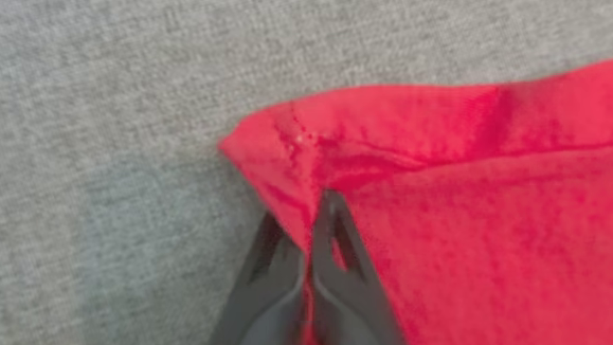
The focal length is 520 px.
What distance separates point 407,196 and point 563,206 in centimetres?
3.0

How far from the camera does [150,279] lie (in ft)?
0.287

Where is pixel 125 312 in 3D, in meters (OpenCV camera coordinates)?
(-0.031, 0.024, 0.087)

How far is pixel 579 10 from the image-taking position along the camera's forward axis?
101 mm

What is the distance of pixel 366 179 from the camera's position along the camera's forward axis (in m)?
0.093

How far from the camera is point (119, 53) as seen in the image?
0.292ft

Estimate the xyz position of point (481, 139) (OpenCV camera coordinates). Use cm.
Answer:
(3.2, -0.6, 9.6)

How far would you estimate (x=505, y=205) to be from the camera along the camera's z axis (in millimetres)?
96

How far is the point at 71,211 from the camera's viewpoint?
0.283 feet

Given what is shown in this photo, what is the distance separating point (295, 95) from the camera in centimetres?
9.2

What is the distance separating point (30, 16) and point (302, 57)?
0.048 metres

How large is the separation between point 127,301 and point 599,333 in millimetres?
86

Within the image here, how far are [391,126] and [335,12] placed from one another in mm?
23

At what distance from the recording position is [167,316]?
0.287ft

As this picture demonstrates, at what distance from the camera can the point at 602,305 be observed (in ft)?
0.318

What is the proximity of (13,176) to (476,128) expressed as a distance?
0.082 meters

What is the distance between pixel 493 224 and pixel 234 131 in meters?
0.050

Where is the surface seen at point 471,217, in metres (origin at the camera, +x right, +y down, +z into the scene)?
(0.030, 0.008, 0.095)
